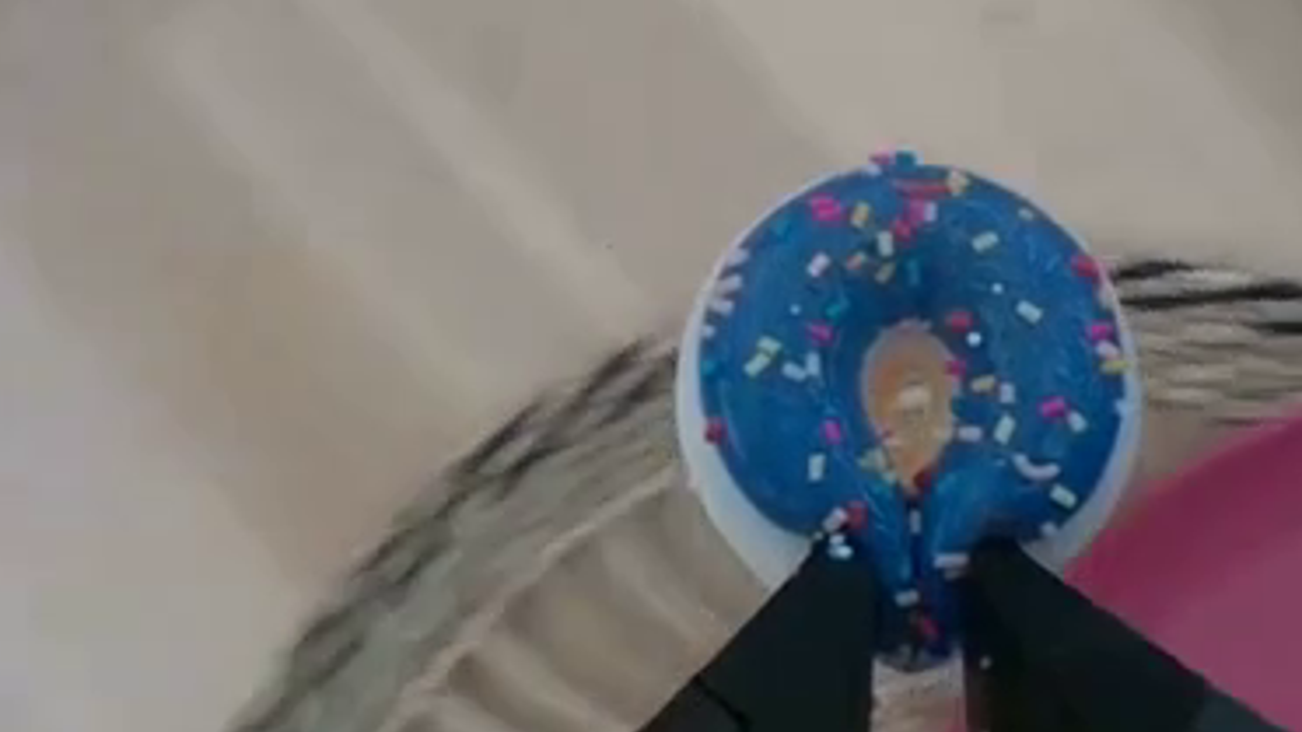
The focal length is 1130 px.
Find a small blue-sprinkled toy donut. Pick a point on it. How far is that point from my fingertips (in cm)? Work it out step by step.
Where the fingertips would meet: pixel (916, 620), depth ≈ 10.9 cm
Small blue-sprinkled toy donut: pixel (908, 376), depth ≈ 10.7 cm
Ahead = object depth - fingertip depth = 10.7 - 10.9 = -0.2 cm
Right of the fingertips ≈ -0.1 cm
Down from the fingertips ≈ -2.3 cm
Distance = sqrt(ahead^2 + right^2 + down^2) = sqrt((-0.2)^2 + (-0.1)^2 + (-2.3)^2) = 2.3 cm
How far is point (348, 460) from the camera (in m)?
0.233
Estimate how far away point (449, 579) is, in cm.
22.7
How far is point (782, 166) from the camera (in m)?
0.229
